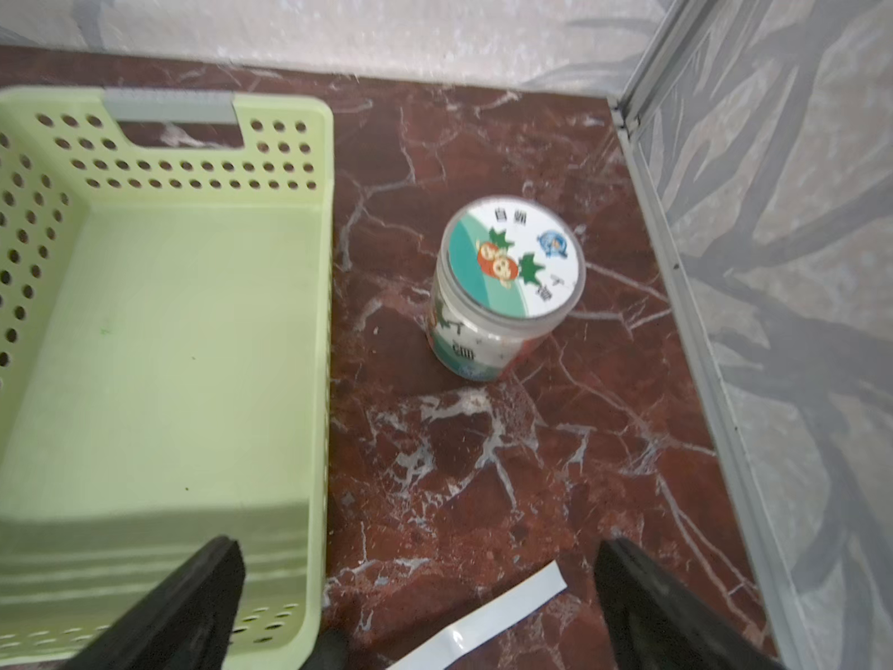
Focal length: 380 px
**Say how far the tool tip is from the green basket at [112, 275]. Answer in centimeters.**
30.7 cm

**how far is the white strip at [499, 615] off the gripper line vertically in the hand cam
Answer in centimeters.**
down: 14.6 cm

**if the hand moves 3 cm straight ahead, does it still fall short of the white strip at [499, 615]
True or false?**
true

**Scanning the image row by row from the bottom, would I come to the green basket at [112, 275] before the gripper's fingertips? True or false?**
false

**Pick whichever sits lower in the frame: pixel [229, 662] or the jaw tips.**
pixel [229, 662]

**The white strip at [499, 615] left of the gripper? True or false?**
false

